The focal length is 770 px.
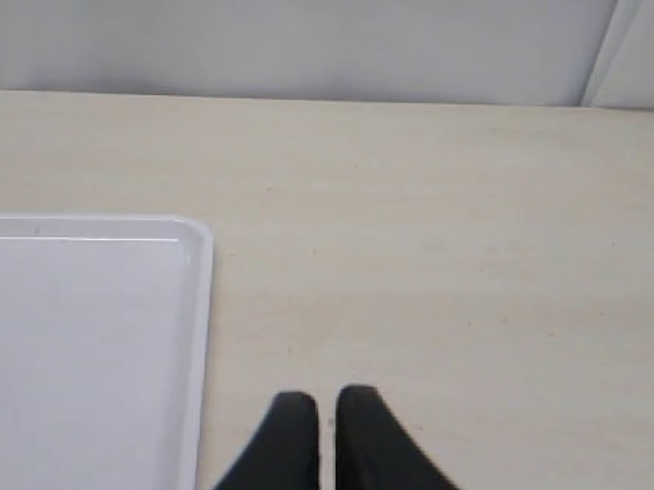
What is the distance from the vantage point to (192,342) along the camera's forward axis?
403 mm

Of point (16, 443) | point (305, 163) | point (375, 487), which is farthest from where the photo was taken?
point (305, 163)

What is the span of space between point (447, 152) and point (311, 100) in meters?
0.148

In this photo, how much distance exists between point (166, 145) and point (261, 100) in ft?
0.411

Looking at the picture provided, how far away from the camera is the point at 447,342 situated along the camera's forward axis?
0.432 m

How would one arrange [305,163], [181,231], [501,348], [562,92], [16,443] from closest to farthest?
[16,443] → [501,348] → [181,231] → [305,163] → [562,92]

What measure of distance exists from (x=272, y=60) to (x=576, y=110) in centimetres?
28.5

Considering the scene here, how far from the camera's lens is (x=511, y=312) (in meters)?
0.460

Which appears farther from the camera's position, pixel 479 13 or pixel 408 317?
pixel 479 13

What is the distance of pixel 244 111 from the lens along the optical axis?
2.270 ft

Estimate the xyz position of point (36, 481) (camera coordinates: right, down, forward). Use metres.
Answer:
(-0.128, 0.104, 0.333)

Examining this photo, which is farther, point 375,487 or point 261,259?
point 261,259

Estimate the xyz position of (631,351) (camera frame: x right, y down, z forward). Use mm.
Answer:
(169, 60, 436)

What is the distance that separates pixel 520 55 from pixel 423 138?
0.121m

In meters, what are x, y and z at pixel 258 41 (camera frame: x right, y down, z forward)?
(-0.061, -0.180, 0.684)

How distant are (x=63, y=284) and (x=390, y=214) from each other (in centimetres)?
22.9

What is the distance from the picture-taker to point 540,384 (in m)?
0.409

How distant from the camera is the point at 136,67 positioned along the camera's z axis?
2.288ft

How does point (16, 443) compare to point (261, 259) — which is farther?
point (261, 259)

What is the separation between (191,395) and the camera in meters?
0.371

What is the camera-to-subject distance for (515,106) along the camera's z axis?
0.729m

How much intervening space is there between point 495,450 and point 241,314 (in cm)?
16.0

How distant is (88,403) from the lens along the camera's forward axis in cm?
37.3
